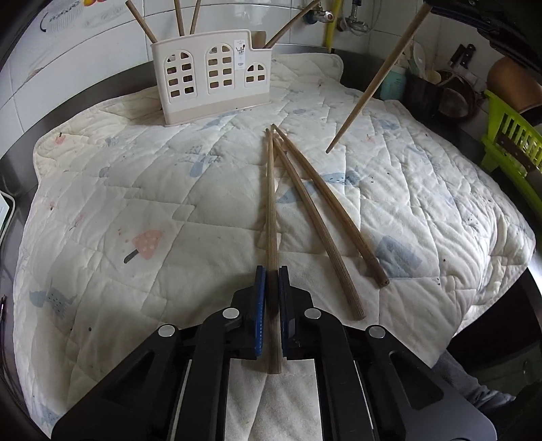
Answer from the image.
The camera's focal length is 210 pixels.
Estimate how far from the lens point column 139, row 333 is. Reply in plain English.

Its depth is about 9.5 cm.

Is the holder near column 209, row 78 in front of the quilt near column 135, row 203, as seen from the camera? Write 1 for yes and 0 for no.

0

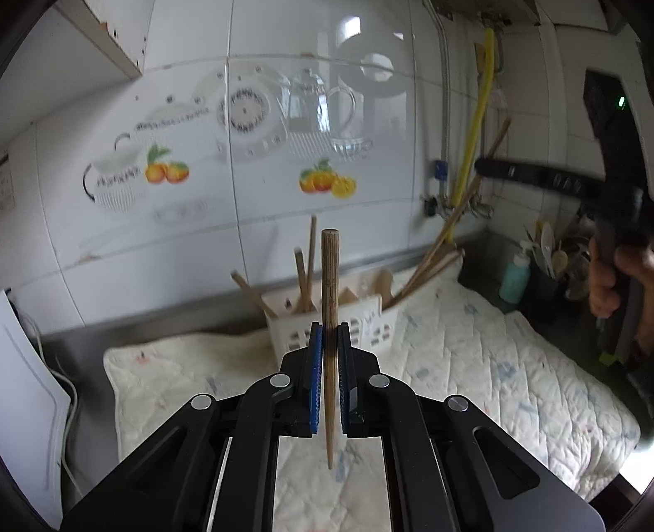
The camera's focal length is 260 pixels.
Estimate how far from the lens the white holder near column 362, row 317 is. Reply in plain English.

Its depth is about 33.3 cm.

Is point column 401, row 430 in front of point column 463, row 233, as seen from the camera? Write 1 for yes and 0 for no.

1

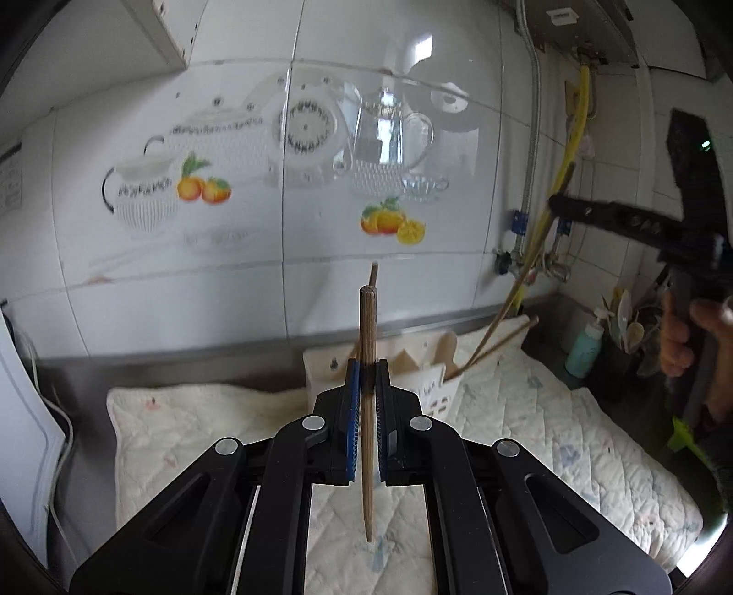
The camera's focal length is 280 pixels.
Estimate how far from the lens the quilted cloth near column 550, row 435 is. Reply in plain English.

Its depth is about 34.5 cm.

Is point column 574, row 430 in front of point column 161, row 425, as seen from the camera? Write 1 for yes and 0 for no.

0

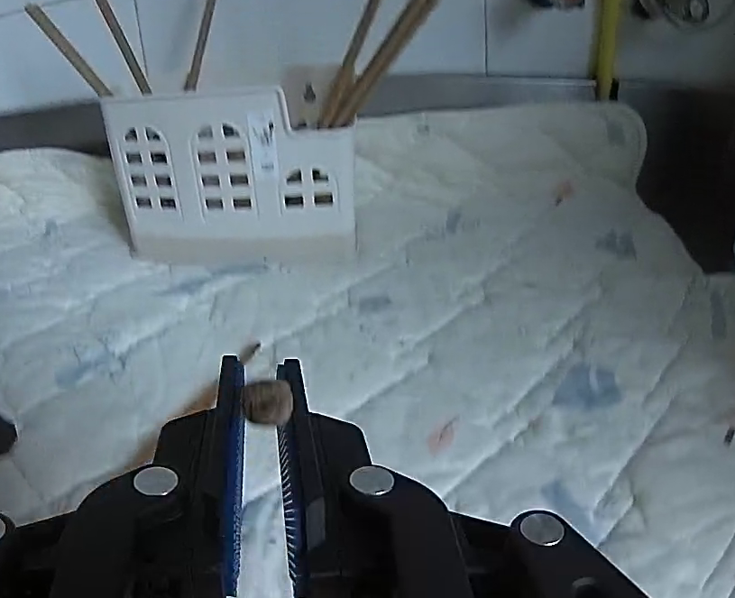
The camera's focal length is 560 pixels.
Estimate how far from the lens the white house-shaped utensil holder near column 226, row 171 is. Reply in plain English.

Its depth is about 39.0 cm.

Is the quilted mat near column 524, row 345 in front of point column 656, row 503, as seen from the camera? Write 1 for yes and 0 for no.

0

